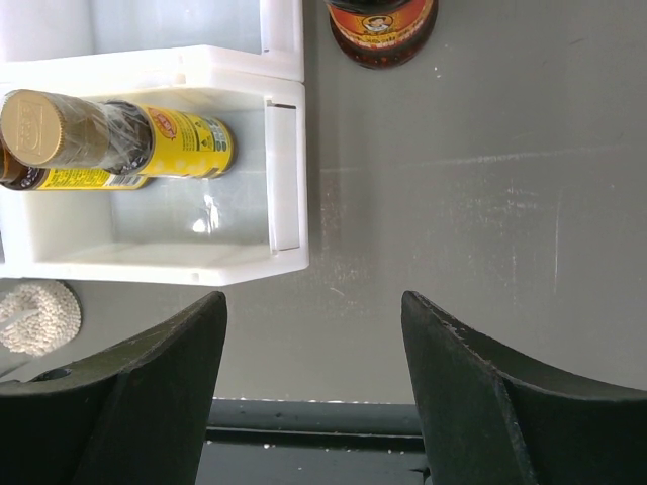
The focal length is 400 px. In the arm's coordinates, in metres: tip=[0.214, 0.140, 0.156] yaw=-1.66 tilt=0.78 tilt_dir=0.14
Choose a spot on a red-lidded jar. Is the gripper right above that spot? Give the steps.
Red-lidded jar: at (380, 34)
Where the gripper would land: (358, 250)
Gap right in the picture: about 0.017 m
Gap up in the picture: about 0.122 m
Picture right, in the arm's axes = (cos(yaw), sin(yaw)) = (cos(-1.66), sin(-1.66)) = (-0.089, -0.996)
Picture up, in the arm's axes = (-sin(yaw), cos(yaw)) = (0.996, -0.089)
Move = gap right * picture right + gap up * picture up = 0.017 * (-0.089, -0.996) + 0.122 * (0.996, -0.089) = (0.120, -0.028) m
Goal = tip + move = (0.214, 0.140) + (0.120, -0.028) = (0.334, 0.112) m
Distance to move = sqrt(0.120^2 + (-0.028)^2) = 0.123 m
Lined up (within 0.02 m)? 0.123 >= 0.02, so no
